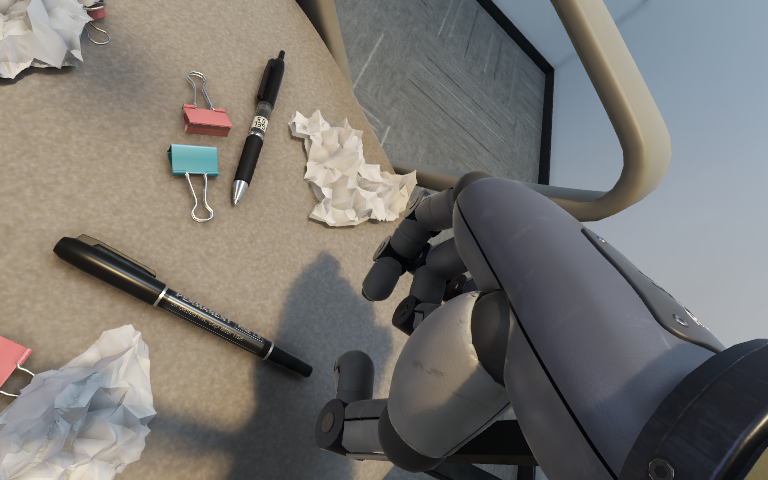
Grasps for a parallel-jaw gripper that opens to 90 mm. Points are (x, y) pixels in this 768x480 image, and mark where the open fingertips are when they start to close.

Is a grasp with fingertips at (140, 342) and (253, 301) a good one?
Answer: No

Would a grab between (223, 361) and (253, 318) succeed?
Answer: Yes

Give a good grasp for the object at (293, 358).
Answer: [[178, 346], [212, 291]]

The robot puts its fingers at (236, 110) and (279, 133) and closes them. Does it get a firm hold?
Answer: Yes

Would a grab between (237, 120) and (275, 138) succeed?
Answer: Yes

